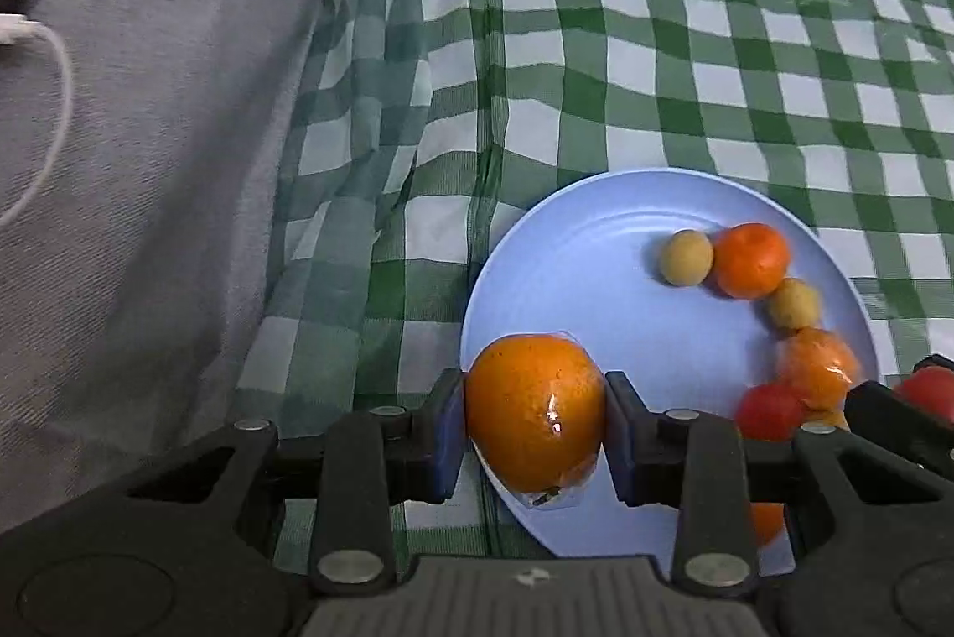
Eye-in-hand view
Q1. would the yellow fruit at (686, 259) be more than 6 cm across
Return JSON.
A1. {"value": false}

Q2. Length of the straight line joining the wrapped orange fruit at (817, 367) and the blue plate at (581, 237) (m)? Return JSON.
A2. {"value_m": 0.126}

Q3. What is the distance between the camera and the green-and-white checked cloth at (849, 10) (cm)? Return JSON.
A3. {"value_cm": 41.6}

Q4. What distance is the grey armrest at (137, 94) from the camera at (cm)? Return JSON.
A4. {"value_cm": 18.4}

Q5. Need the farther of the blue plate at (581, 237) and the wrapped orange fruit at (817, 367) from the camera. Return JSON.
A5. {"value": "blue plate"}

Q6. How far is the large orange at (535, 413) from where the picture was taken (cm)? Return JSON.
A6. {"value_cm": 12.8}

